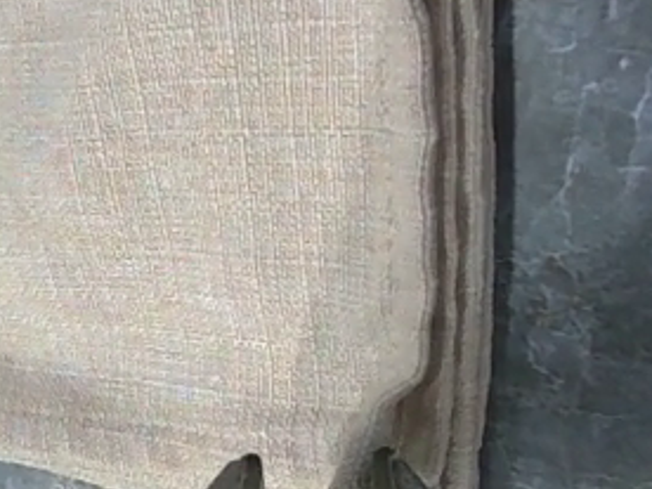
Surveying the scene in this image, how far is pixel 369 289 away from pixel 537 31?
0.145ft

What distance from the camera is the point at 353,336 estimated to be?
158mm

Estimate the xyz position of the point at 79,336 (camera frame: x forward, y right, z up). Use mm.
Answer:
(185, -45, -17)

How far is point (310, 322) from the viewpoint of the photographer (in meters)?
0.16

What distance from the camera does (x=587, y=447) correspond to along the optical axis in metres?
0.15

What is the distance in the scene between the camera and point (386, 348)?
15.5 cm

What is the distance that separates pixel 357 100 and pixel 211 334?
0.05 metres

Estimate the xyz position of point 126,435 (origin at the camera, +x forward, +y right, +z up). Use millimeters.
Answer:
(187, -37, -36)

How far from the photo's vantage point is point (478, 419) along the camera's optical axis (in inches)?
6.10

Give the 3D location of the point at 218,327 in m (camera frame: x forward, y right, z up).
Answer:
(0.171, -0.018, -0.014)

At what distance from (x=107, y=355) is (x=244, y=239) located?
1.52 inches

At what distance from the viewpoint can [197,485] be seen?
0.596 feet

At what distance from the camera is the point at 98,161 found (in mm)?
172

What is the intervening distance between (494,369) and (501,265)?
1.7cm

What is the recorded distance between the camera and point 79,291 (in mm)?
182

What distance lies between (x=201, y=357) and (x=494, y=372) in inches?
2.01

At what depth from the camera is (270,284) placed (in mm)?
163
